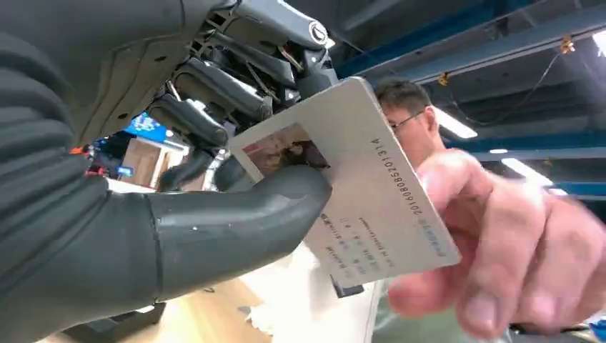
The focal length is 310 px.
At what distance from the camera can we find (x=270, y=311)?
72.8 centimetres

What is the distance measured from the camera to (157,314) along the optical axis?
0.560 meters

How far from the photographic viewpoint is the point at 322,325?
0.524 metres

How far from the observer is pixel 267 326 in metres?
0.678

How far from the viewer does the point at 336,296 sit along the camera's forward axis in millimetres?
536

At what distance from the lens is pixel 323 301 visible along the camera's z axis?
52.4 cm

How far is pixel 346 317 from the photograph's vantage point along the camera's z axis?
546 millimetres

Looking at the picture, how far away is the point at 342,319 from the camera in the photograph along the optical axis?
1.780ft

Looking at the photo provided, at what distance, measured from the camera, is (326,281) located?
52.6 cm
